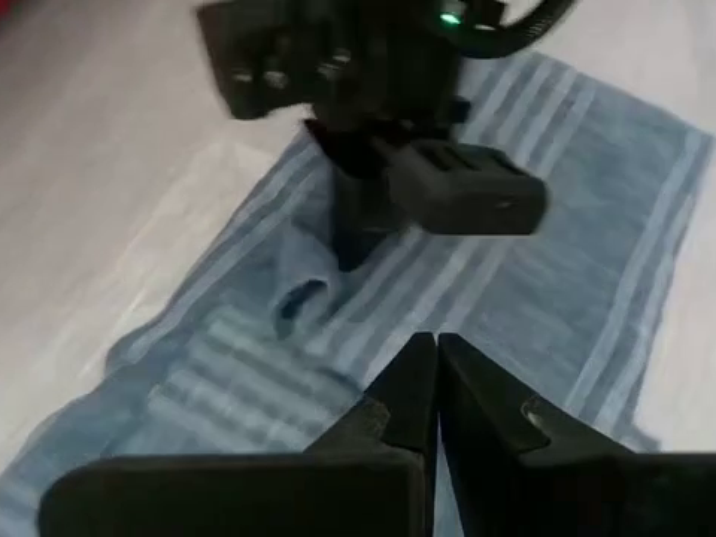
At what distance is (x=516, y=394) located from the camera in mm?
73

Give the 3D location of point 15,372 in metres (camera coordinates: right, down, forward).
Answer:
(-0.191, 0.058, 0.281)

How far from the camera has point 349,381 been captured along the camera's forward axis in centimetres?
26.4

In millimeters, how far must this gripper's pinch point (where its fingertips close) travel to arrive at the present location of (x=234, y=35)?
135

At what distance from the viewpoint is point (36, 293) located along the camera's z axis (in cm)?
29.9

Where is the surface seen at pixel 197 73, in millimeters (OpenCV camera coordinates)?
(-117, -143, 362)

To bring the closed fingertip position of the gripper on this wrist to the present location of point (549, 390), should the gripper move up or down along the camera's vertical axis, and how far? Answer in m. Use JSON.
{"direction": "down", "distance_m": 0.047}

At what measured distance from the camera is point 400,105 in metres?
0.199

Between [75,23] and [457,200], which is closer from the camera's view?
[457,200]

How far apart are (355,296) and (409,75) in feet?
0.432

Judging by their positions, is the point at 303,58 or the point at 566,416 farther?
the point at 303,58

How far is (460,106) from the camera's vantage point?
21.0 cm

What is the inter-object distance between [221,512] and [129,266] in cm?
30.0

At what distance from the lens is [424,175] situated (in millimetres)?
177

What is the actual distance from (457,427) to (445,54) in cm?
15.9

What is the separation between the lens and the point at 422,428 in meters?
0.063

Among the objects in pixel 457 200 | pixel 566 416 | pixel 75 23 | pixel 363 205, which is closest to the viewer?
pixel 566 416

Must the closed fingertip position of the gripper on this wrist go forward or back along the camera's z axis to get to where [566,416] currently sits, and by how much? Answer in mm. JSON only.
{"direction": "back", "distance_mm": 43}

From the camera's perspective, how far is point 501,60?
1.129 ft

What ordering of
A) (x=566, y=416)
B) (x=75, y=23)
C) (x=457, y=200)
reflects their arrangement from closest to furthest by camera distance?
(x=566, y=416), (x=457, y=200), (x=75, y=23)

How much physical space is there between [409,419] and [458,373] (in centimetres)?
2.0

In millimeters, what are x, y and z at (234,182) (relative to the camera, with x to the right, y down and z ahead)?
(-81, -57, 328)

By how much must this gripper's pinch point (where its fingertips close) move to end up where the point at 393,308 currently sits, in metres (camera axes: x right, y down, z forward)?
(0.003, 0.003, 0.171)

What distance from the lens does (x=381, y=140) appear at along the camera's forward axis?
207mm

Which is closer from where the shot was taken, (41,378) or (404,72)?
(404,72)

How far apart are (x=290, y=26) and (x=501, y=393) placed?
0.493 feet

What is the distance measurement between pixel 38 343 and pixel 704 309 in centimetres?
41.4
